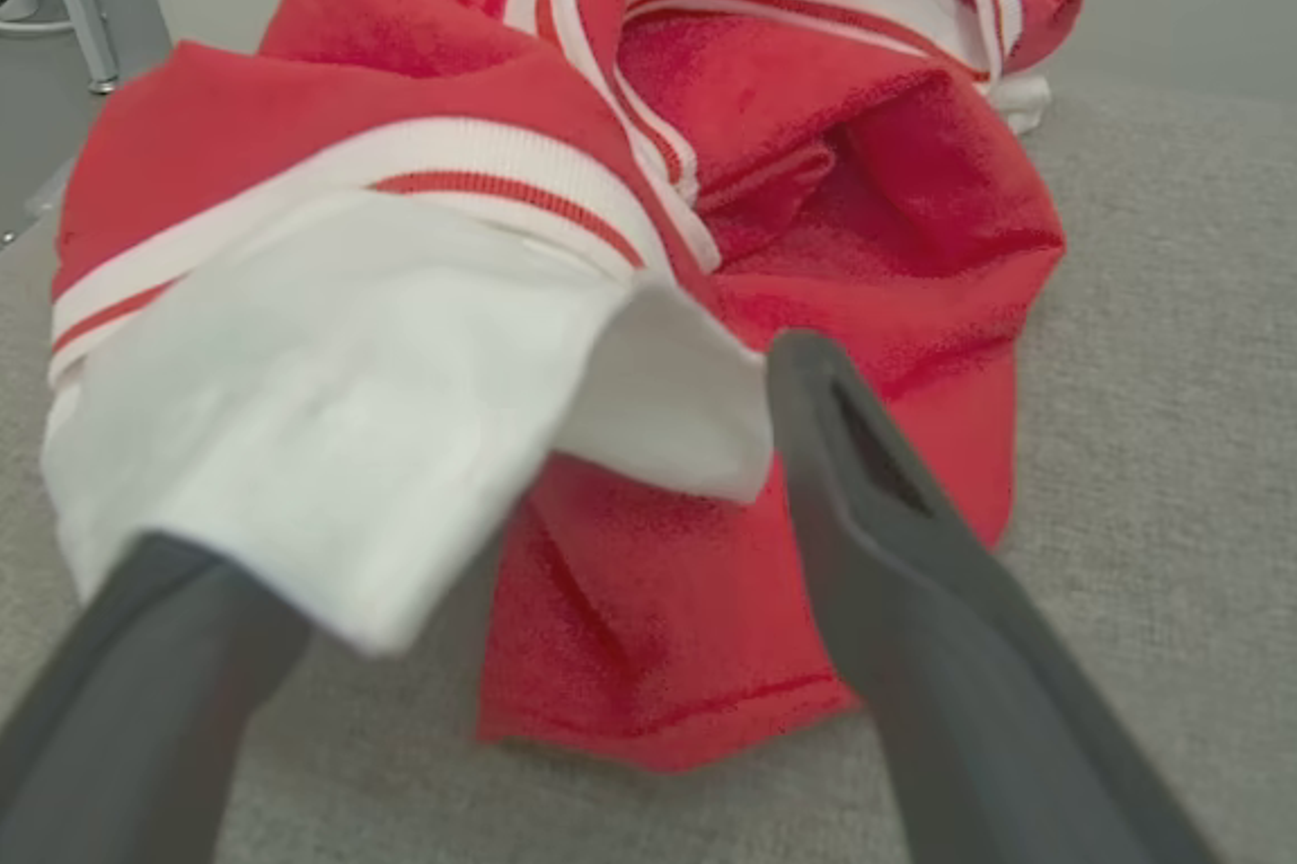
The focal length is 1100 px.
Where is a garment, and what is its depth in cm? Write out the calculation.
Pixel: (689, 80)
Endpoints: (63, 209), (1013, 384)
Apparent size = sqrt((1013 - 63)**2 + (384 - 209)**2) = 966 px
Real size ~ 16.8 cm
Distance from the camera = focal length * real size / apparent size = 1100 * 16.8 / 966 = 19.1 cm
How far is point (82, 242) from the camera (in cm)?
17.7
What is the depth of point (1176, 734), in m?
0.15
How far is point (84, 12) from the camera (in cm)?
88.5
